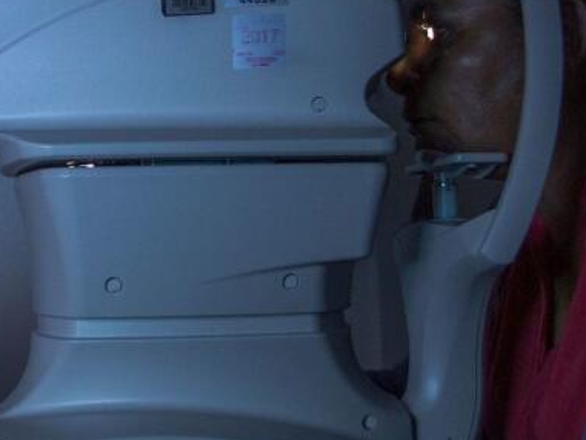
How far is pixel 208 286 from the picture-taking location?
2.48 feet

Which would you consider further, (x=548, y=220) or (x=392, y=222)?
(x=392, y=222)

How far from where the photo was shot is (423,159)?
0.93 m

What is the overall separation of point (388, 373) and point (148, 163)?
0.53m

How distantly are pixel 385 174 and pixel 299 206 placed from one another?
8 centimetres

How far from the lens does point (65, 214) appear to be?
2.40 ft

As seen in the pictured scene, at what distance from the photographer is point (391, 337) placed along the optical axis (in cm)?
175

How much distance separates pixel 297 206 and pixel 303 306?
0.26ft

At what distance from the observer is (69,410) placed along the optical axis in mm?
740

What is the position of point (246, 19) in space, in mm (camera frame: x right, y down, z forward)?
(-38, -159, 758)

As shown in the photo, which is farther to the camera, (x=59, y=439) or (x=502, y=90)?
(x=502, y=90)

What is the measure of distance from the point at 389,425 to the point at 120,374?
0.22 meters

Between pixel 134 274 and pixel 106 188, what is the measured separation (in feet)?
0.23

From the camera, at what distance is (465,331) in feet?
2.75

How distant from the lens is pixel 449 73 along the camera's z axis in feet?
3.13

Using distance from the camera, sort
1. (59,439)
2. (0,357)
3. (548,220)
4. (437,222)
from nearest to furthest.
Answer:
(59,439), (437,222), (548,220), (0,357)

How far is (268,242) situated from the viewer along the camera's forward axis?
0.76 m

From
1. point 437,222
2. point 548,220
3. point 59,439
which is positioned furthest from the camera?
point 548,220

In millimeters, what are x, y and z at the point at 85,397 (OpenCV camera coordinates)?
(-162, 138, 741)

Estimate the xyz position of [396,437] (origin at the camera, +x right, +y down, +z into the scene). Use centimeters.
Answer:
(8, 17, 79)

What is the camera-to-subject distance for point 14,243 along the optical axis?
1670 millimetres

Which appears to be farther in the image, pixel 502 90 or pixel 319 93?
pixel 502 90

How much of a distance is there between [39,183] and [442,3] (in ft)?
1.46
